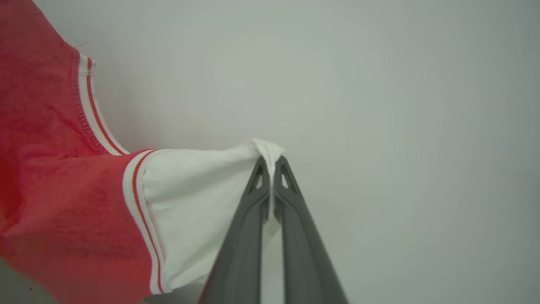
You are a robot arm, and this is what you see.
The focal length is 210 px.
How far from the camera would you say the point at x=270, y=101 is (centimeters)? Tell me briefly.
The z-distance from the camera to the point at x=270, y=101 is 26.4 centimeters.
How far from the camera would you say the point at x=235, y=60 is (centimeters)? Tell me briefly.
The z-distance from the camera to the point at x=235, y=60 is 25.3 centimeters.
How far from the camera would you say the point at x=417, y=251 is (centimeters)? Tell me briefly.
The z-distance from the camera to the point at x=417, y=251 is 31.4 centimeters.
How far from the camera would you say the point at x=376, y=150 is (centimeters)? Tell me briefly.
The z-distance from the camera to the point at x=376, y=150 is 26.7 centimeters.
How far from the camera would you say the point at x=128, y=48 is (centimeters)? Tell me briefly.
The z-distance from the camera to the point at x=128, y=48 is 26.7 centimeters.
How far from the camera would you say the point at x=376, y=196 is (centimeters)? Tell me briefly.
The z-distance from the camera to the point at x=376, y=196 is 29.0 centimeters.
